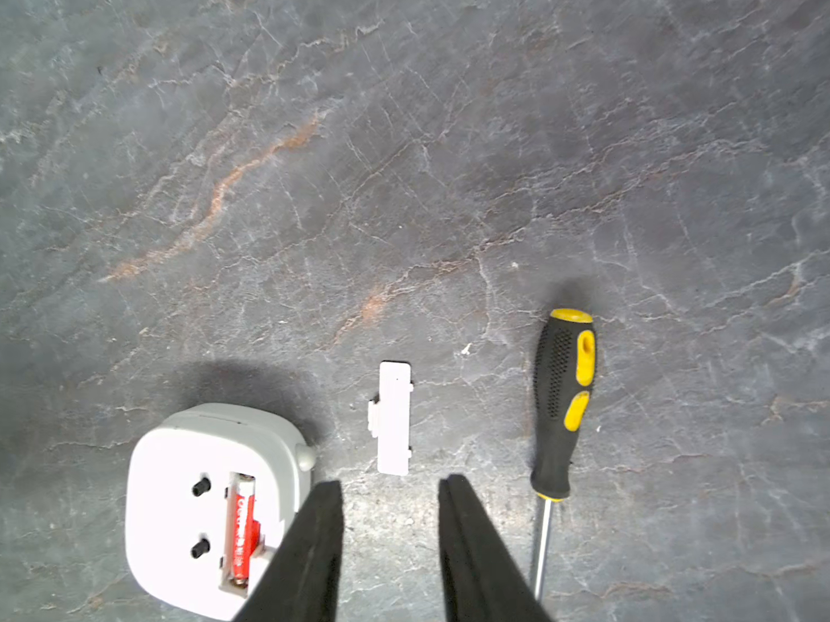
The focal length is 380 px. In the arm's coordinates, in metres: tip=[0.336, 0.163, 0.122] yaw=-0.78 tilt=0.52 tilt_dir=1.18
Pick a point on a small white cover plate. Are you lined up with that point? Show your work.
Small white cover plate: pixel (394, 417)
Spot straight below the gripper: (437, 396)
Offset right in the picture ≈ -0.023 m
Offset up in the picture ≈ -0.012 m
Picture right, in the arm's axes = (cos(yaw), sin(yaw)) = (cos(-0.78), sin(-0.78)) = (0.711, -0.703)
Picture up, in the arm's axes = (-sin(yaw), cos(yaw)) = (0.703, 0.711)
Move = offset right × picture right + offset up × picture up = -0.023 × (0.711, -0.703) + (-0.012) × (0.703, 0.711) = (-0.025, 0.008) m
Target = tip + move = (0.336, 0.163) + (-0.025, 0.008) = (0.311, 0.171) m
Length of the move = √((-0.025)² + 0.008²) = 0.026 m
Lined up (within 0.02 m)? 0.026 ≥ 0.02, so no
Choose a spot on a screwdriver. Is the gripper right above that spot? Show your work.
Screwdriver: pixel (559, 411)
Spot straight below the gripper: (437, 396)
Offset right in the picture ≈ 0.057 m
Offset up in the picture ≈ 0.002 m
Picture right, in the arm's axes = (cos(yaw), sin(yaw)) = (cos(-0.78), sin(-0.78)) = (0.711, -0.703)
Picture up, in the arm's axes = (-sin(yaw), cos(yaw)) = (0.703, 0.711)
Move = offset right × picture right + offset up × picture up = 0.057 × (0.711, -0.703) + 0.002 × (0.703, 0.711) = (0.042, -0.039) m
Target = tip + move = (0.336, 0.163) + (0.042, -0.039) = (0.378, 0.124) m
Length of the move = √(0.042² + (-0.039)²) = 0.057 m
Lined up (within 0.02 m)? 0.057 ≥ 0.02, so no
